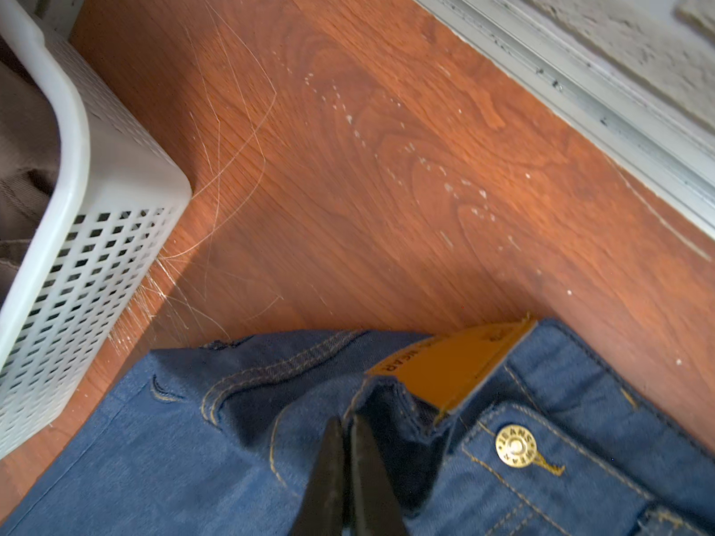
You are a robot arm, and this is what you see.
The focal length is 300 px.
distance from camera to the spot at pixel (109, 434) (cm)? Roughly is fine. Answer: 27 centimeters
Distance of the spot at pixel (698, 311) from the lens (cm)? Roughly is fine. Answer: 15 centimeters
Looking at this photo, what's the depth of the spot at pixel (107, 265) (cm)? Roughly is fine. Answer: 19 centimeters
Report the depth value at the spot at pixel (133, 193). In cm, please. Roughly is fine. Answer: 17 centimeters
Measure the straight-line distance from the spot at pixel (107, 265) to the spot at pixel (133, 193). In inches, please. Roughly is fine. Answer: 2 inches
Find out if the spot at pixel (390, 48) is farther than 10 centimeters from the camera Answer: Yes
